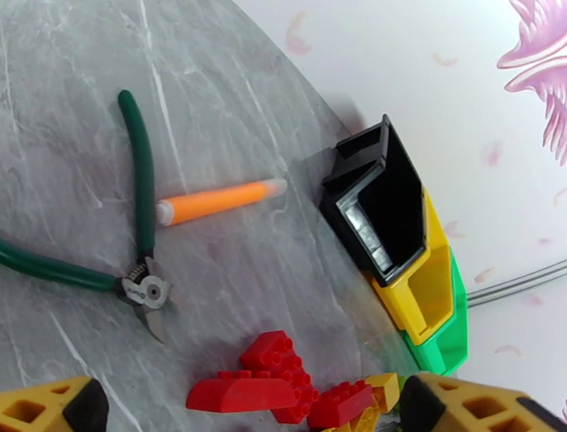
Prompt: What's the spatial distance between the spot at (53, 252) and the spot at (322, 346), in mm? Reply in plain English.
Response: They're about 231 mm apart.

Prompt: What's the spatial distance between the spot at (411, 261) and the spot at (440, 347), in mm? Reply in plain English.
Response: They're about 242 mm apart.

Prompt: What's the spatial distance between the spot at (248, 285) and the spot at (106, 26), in mm? Reply in plain English.
Response: They're about 225 mm apart.

Prompt: Does the camera see the spot at (322, 346) at a greater distance than the spot at (411, 261)? (yes/no)
Response: no

